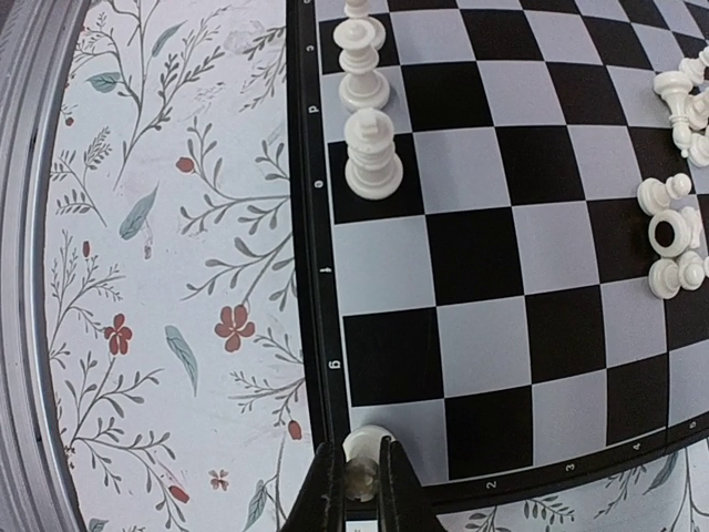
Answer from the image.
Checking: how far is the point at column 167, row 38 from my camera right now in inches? approx. 6.8 inches
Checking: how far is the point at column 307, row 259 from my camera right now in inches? approx. 5.1 inches
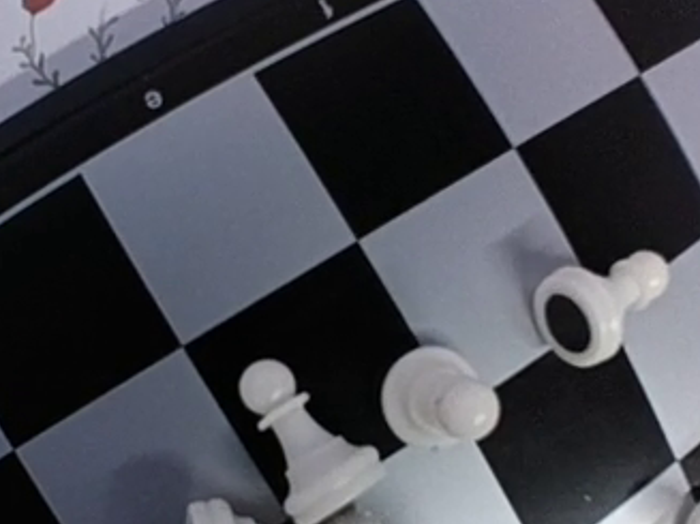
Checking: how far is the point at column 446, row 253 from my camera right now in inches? approx. 4.6 inches
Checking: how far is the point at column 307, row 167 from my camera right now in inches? approx. 4.5 inches
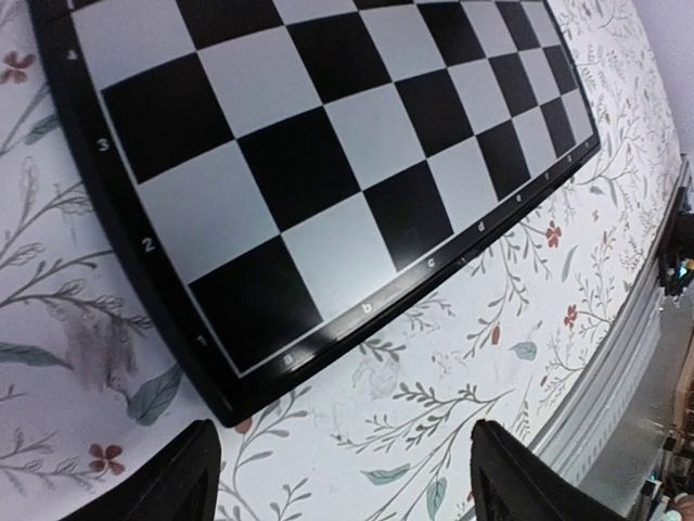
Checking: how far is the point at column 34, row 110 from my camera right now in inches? approx. 3.4 inches
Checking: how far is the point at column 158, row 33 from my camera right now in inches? approx. 3.5 inches
